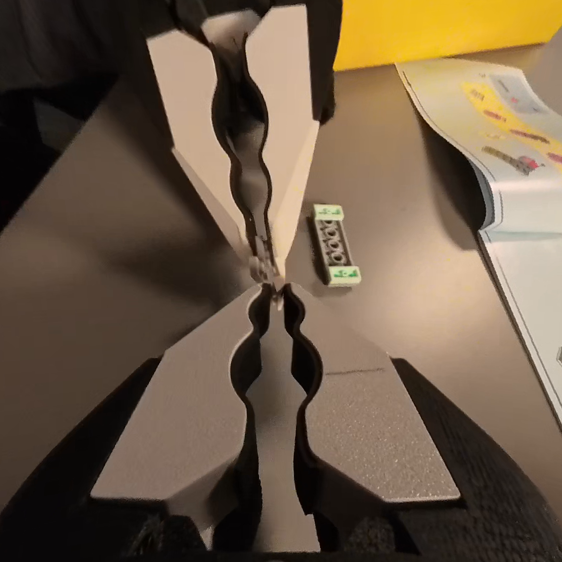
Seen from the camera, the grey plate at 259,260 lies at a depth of 15.7 cm.
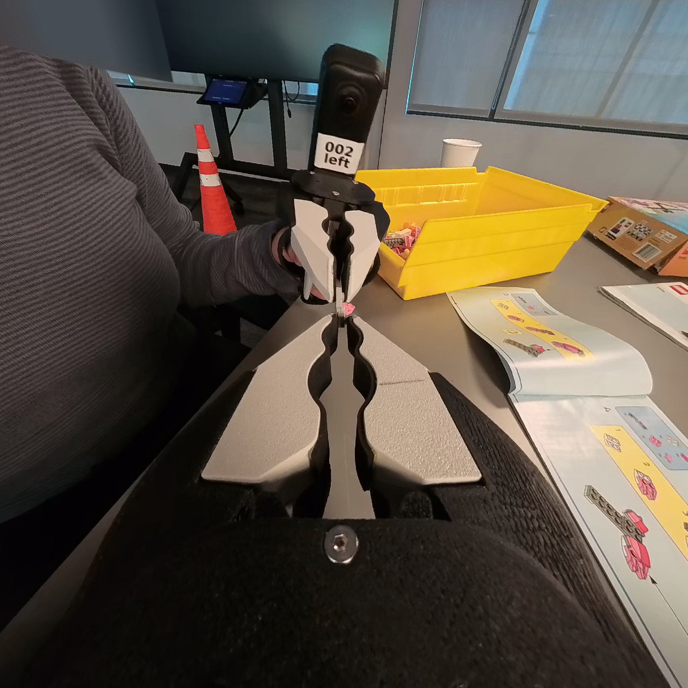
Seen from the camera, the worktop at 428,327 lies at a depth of 32.2 cm.
